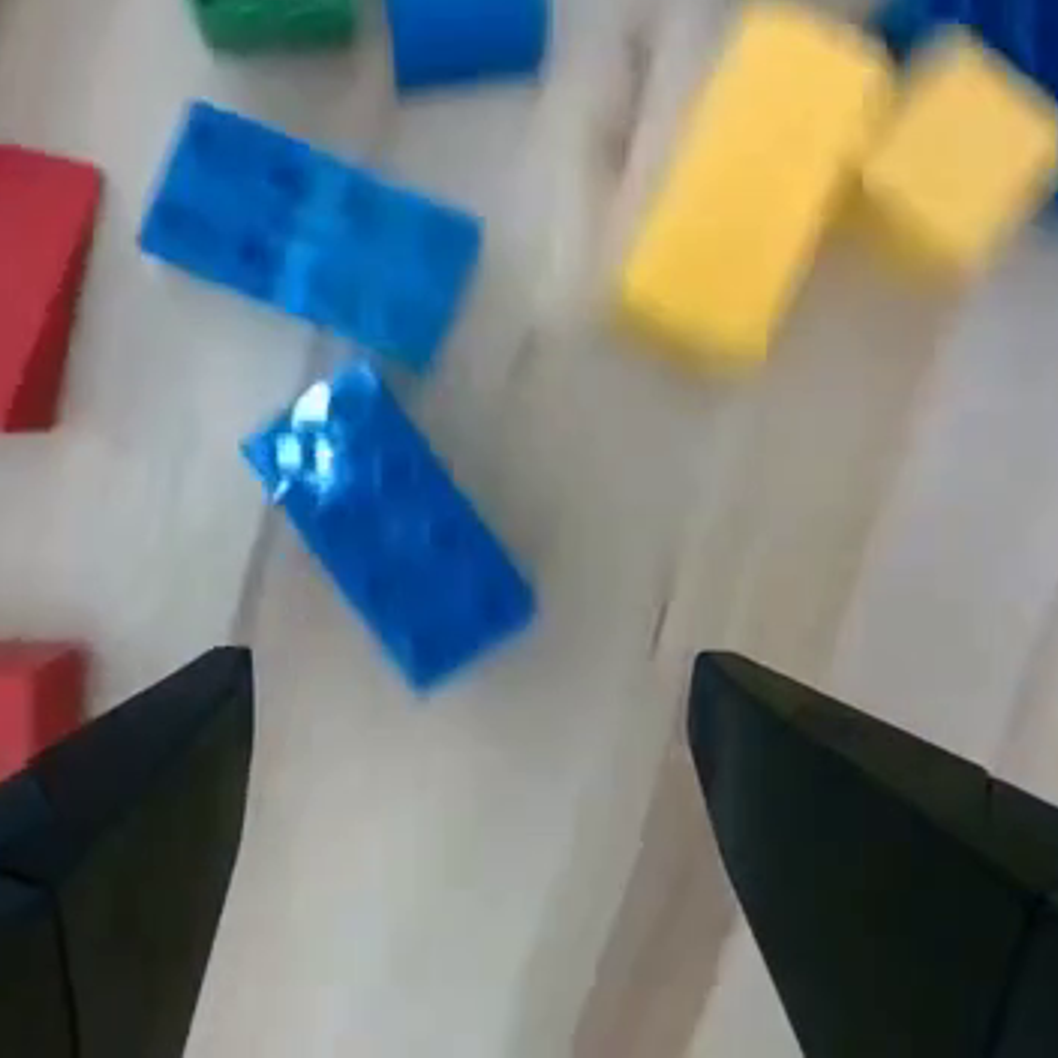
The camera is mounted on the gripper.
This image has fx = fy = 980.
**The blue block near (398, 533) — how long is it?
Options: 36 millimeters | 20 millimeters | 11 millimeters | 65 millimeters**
65 millimeters

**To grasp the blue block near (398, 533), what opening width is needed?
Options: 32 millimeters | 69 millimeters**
32 millimeters

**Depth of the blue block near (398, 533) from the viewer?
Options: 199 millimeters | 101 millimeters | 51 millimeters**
199 millimeters

